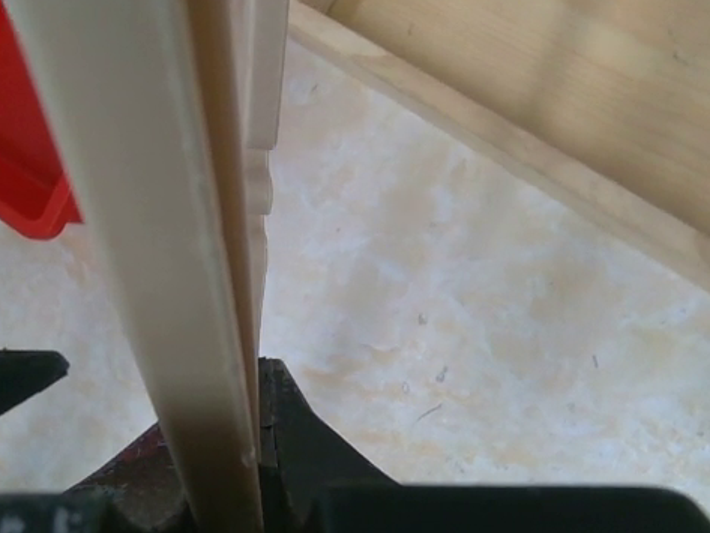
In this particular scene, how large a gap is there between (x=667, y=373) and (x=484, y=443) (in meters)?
0.11

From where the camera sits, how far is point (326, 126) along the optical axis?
17.97 inches

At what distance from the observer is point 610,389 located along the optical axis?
40.9cm

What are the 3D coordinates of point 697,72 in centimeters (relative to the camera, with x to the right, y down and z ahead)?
(19.4, -11.1, 40.1)

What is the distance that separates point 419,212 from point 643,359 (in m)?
0.16

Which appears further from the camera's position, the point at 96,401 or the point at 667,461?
the point at 96,401

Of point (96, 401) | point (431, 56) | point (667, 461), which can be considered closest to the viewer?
point (667, 461)

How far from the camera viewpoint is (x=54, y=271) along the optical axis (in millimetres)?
505

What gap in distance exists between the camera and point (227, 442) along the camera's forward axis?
0.07 m

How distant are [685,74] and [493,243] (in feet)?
0.47

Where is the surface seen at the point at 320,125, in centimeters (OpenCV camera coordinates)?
(-2.6, -9.9, 45.8)

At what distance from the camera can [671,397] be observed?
402 mm

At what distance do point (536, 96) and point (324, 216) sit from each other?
0.15m

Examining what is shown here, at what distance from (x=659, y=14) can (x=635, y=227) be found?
139mm

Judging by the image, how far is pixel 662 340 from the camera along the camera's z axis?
1.326ft

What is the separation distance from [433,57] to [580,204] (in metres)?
0.14

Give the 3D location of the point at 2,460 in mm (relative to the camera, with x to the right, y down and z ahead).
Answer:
(-298, 164, 510)

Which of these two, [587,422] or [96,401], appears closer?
[587,422]

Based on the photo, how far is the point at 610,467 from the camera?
40.7 cm

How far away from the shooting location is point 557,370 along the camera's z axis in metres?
0.42

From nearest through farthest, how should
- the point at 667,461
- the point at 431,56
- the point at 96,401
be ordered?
the point at 667,461 → the point at 431,56 → the point at 96,401

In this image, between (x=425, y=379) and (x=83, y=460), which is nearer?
(x=425, y=379)

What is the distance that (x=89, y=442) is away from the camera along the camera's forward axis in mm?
491
